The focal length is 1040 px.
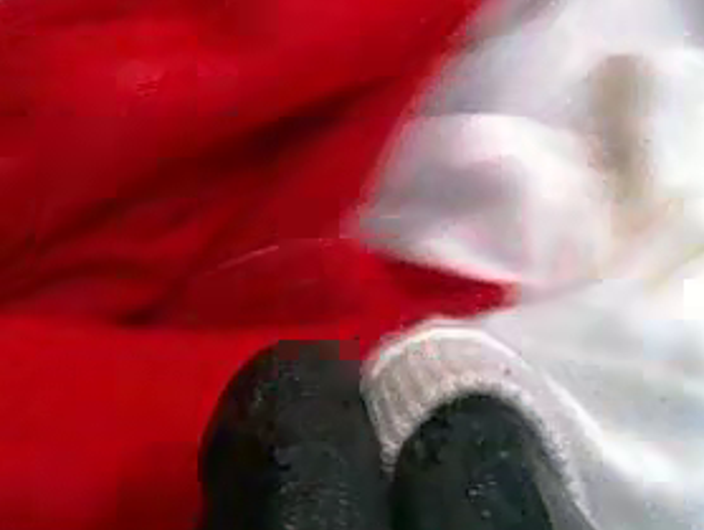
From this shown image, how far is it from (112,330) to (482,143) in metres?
0.09

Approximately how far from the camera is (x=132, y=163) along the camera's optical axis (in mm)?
190

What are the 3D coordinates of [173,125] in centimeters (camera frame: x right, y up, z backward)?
(-3.4, 2.6, -19.4)

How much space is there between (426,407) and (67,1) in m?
0.18

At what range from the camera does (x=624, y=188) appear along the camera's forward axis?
0.719 feet

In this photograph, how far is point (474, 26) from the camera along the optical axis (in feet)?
0.79

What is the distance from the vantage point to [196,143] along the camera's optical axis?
7.69 inches

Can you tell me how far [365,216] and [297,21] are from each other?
46mm

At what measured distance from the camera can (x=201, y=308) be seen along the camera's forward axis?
18.3 centimetres

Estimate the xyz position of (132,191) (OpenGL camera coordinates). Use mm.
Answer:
(-41, 13, -191)

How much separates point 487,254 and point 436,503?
12.7cm

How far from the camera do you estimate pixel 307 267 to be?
18.1 centimetres

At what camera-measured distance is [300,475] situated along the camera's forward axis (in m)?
0.07

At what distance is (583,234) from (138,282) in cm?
8.6

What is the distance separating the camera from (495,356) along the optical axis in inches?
3.40

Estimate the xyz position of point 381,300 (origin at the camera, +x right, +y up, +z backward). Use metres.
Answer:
(0.005, -0.006, -0.179)

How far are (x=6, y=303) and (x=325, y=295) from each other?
0.06m

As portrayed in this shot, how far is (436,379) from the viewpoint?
0.08 meters

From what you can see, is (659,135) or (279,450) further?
(659,135)

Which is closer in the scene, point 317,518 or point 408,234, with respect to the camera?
point 317,518
